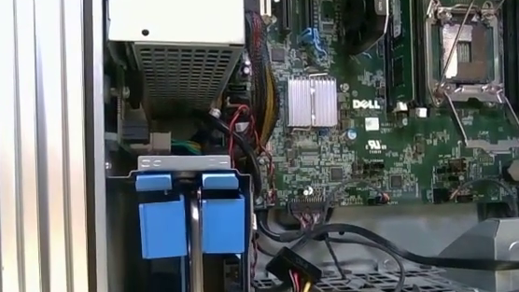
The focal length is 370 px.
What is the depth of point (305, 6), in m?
0.330
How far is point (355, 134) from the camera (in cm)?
32.9
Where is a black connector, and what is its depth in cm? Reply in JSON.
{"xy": [287, 261], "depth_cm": 18.0}
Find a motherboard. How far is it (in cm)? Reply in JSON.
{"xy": [408, 112], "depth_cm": 32.9}
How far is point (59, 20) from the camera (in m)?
0.157
